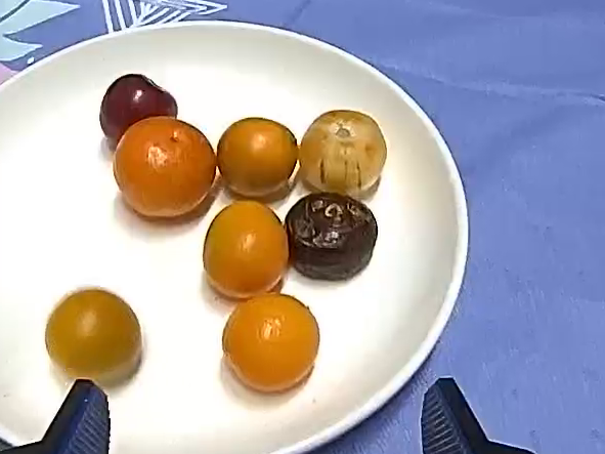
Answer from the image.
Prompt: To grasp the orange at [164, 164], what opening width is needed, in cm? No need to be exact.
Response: 5

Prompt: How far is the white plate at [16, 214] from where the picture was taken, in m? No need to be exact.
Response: 0.30

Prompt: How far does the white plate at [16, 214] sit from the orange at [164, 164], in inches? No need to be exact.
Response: 3

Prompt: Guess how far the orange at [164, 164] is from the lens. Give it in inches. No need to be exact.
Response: 11

